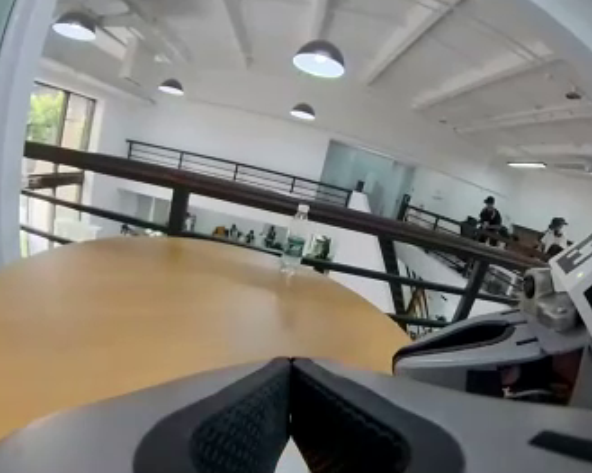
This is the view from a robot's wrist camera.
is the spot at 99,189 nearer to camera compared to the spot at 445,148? yep
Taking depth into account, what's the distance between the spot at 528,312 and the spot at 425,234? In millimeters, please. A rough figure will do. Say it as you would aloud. nine hundred thirty-six millimetres
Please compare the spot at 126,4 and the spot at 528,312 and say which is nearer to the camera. the spot at 528,312
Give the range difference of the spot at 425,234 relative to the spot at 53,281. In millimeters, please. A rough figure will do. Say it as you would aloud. five hundred eighty-eight millimetres
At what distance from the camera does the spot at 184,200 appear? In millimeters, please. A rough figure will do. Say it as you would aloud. nine hundred eighty-one millimetres
